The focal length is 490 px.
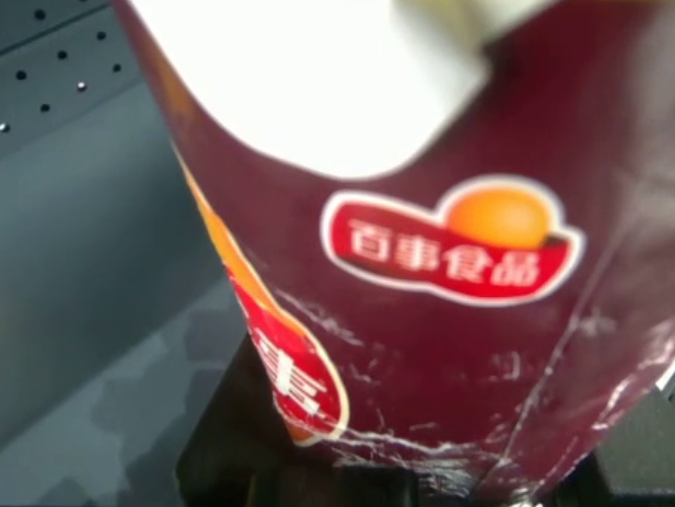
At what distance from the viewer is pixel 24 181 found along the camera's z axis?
0.299 metres

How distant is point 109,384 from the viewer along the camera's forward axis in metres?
0.241

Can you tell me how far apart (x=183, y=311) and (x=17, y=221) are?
0.361 feet

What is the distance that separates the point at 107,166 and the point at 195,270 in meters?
0.091

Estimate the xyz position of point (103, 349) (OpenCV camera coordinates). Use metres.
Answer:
(-0.114, 0.047, 0.249)

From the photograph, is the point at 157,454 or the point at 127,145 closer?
the point at 157,454

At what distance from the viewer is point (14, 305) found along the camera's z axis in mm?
259

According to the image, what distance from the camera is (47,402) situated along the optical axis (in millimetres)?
236

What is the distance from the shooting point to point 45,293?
26.3 cm

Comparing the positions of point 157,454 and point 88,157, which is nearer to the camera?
point 157,454

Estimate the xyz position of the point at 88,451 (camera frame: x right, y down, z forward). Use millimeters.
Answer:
(-110, 88, 226)

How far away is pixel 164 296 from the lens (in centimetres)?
26.5

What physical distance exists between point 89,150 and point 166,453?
0.620ft

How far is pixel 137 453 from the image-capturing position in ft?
0.743

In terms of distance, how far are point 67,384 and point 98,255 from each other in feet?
0.227

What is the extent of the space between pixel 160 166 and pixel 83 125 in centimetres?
6.1

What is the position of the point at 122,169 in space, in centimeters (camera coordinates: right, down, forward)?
(-12.7, -5.0, 30.4)

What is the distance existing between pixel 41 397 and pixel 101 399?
1.05 inches

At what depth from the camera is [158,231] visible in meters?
0.284

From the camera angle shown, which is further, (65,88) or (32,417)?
(65,88)

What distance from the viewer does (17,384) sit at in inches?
9.45
